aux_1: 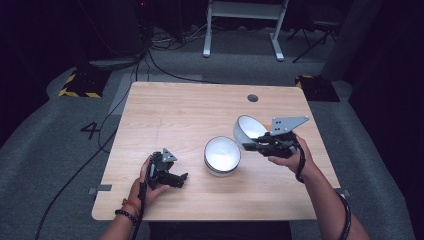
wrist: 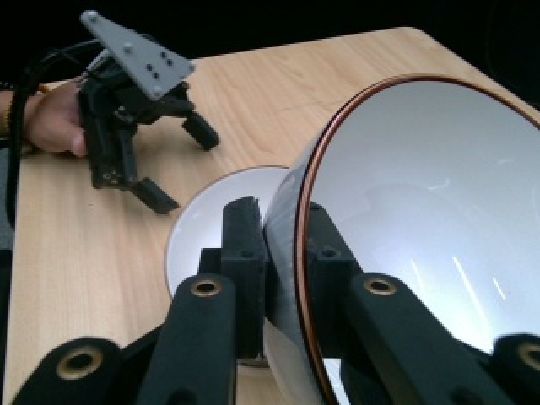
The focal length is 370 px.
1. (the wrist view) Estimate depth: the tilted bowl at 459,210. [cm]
16.0 centimetres.
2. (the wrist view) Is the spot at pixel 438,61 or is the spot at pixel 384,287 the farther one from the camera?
The spot at pixel 438,61.
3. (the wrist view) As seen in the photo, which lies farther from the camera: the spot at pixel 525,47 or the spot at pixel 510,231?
The spot at pixel 525,47.
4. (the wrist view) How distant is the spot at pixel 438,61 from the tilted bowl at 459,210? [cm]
46.8 centimetres.
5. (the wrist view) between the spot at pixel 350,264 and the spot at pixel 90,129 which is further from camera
The spot at pixel 90,129.
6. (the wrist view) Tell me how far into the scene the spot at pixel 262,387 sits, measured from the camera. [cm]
24.4 centimetres.
